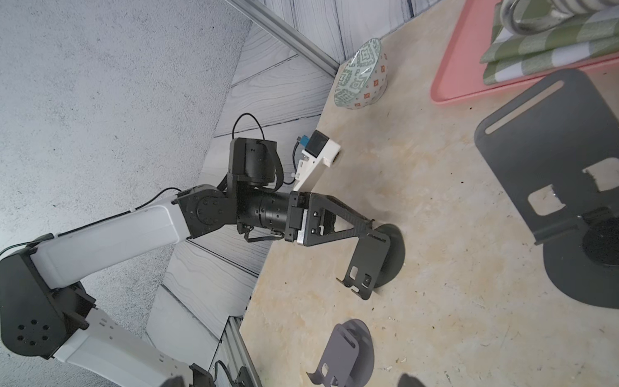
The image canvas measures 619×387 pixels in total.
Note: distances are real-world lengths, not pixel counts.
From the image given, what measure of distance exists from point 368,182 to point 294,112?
387 mm

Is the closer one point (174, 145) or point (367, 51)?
point (367, 51)

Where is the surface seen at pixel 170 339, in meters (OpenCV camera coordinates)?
(-0.367, 0.359, 0.680)

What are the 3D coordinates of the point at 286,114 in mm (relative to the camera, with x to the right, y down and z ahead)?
(-66, -189, 763)

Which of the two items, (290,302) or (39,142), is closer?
(290,302)

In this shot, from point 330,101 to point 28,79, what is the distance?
62.5cm

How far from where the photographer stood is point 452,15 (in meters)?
0.449

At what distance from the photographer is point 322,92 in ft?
2.597

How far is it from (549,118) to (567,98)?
1.1 centimetres

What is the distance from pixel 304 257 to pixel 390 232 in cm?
20.6

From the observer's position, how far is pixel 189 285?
2.272 ft

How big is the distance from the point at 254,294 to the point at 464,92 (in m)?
0.566

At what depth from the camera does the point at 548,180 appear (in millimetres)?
177

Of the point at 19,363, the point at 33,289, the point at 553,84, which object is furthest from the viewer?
the point at 19,363

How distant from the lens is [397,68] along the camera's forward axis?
51.4 centimetres

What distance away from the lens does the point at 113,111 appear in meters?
0.605

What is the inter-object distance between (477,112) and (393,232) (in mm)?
159

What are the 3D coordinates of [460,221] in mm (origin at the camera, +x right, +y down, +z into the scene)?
(158, 30, 303)

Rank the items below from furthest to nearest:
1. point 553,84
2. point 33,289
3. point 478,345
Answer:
1. point 33,289
2. point 478,345
3. point 553,84

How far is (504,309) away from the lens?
0.238 m

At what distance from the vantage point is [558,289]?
0.710 ft

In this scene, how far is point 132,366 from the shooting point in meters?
0.368
